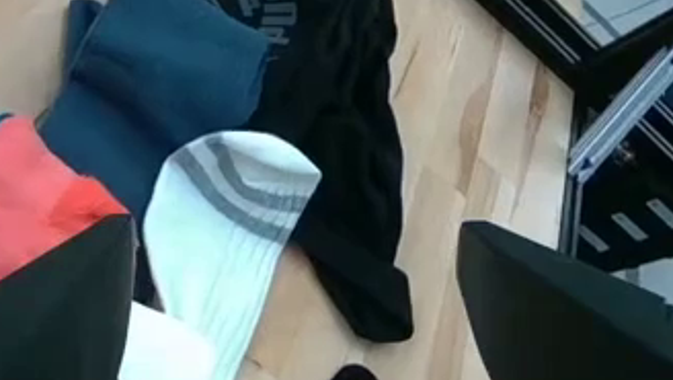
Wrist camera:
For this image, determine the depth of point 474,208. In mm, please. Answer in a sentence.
Point 474,208 lies at roughly 540 millimeters from the camera.
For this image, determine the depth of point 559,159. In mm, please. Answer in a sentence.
Point 559,159 lies at roughly 652 millimeters from the camera.
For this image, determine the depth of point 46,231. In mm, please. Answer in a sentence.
Point 46,231 lies at roughly 251 millimeters from the camera.
